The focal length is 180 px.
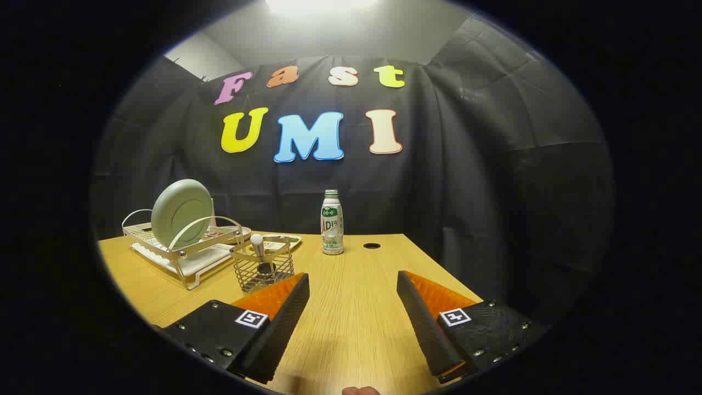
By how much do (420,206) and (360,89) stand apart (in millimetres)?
804

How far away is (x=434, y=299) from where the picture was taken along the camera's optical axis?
0.094 metres

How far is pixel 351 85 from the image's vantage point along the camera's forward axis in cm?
81.2

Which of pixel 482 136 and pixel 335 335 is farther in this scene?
pixel 482 136

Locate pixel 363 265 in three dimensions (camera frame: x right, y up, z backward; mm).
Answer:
(16, -163, -400)

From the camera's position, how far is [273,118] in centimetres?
78.4

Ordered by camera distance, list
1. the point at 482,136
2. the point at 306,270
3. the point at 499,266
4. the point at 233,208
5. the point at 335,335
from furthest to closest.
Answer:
the point at 233,208 → the point at 482,136 → the point at 499,266 → the point at 306,270 → the point at 335,335

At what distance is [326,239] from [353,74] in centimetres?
107.3

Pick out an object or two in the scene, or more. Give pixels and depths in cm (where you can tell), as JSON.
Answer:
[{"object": "small drink bottle", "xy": [332, 222], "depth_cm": 46.8}, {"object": "plate", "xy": [182, 213]}, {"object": "wire dish rack", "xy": [184, 252]}, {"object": "bench", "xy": [351, 323], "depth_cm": 18.0}, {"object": "wire basket", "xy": [262, 267]}]

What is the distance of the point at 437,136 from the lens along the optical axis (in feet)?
2.601

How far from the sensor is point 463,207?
687 mm

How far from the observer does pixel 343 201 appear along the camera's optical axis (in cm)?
81.7

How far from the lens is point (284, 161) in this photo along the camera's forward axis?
0.797 metres

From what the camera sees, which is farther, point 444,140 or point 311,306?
point 444,140

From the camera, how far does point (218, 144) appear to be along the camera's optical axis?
29.67 inches

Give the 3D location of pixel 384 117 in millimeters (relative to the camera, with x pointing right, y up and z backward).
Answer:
(147, 515, -820)

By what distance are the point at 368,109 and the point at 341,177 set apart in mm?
444

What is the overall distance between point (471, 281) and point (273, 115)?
4.409ft
